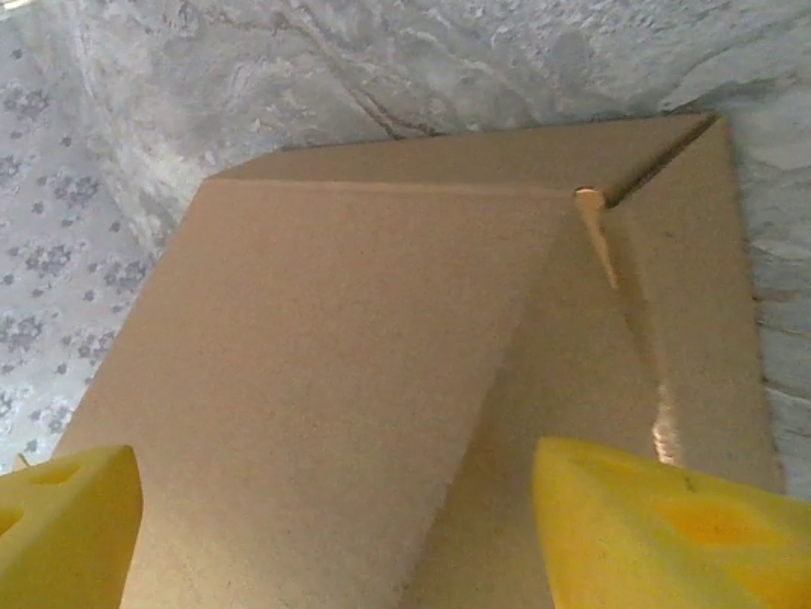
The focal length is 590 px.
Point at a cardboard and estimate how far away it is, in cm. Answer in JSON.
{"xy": [359, 335], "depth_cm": 13.2}
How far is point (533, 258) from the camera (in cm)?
10.7
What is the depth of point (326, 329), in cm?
14.1
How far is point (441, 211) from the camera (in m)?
0.13
